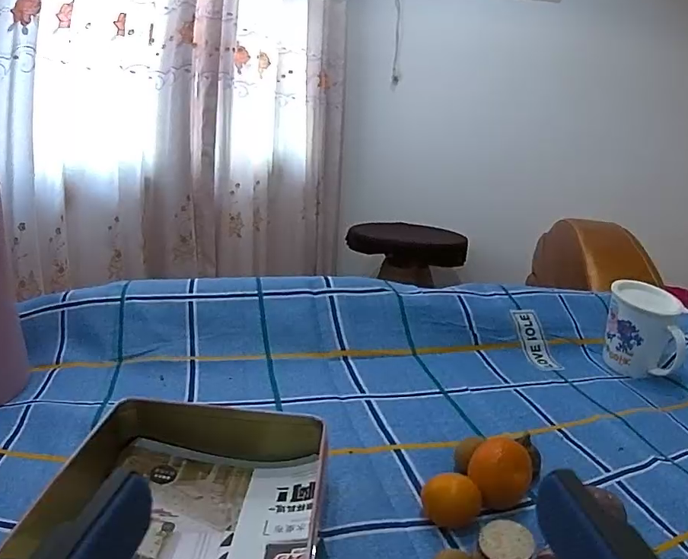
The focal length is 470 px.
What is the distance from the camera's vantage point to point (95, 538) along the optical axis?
7.1cm

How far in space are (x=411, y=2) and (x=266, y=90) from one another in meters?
1.191

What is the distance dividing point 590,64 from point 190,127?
7.044 ft

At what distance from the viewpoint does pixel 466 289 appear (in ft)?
1.841

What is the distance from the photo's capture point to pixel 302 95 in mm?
2188

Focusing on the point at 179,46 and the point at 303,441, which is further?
the point at 179,46

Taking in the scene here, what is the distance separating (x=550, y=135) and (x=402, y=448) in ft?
8.147

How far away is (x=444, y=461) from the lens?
0.319m

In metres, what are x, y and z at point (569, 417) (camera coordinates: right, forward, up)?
(0.210, 0.380, -0.122)

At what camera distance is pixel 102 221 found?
1.195 m

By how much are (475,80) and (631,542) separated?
107.01 inches

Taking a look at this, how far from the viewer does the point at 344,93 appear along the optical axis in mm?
2552

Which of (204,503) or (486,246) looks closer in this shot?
(204,503)

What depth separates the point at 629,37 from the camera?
203.0cm

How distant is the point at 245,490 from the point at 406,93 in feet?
8.599

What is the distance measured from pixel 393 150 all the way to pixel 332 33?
772 mm

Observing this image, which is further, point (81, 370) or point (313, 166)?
point (313, 166)

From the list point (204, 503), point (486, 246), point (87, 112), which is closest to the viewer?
point (204, 503)

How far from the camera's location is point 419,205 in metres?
2.672

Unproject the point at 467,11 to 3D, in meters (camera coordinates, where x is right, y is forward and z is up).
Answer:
(0.702, 2.313, 1.575)

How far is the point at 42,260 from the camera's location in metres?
1.005

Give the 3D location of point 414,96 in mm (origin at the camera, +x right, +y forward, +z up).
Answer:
(404, 2546, 1072)

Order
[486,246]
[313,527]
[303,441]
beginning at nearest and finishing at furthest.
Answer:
[313,527], [303,441], [486,246]
